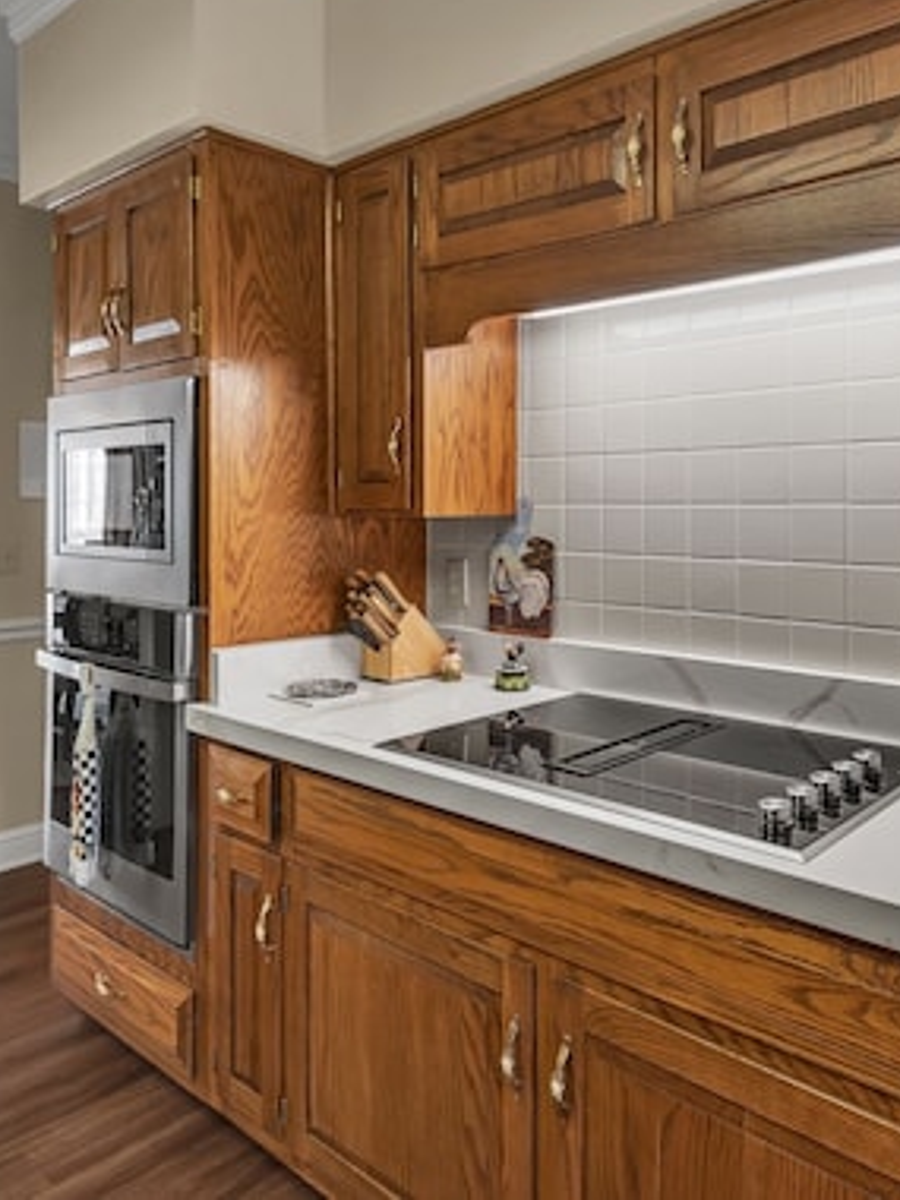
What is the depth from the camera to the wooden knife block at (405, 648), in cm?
230.7
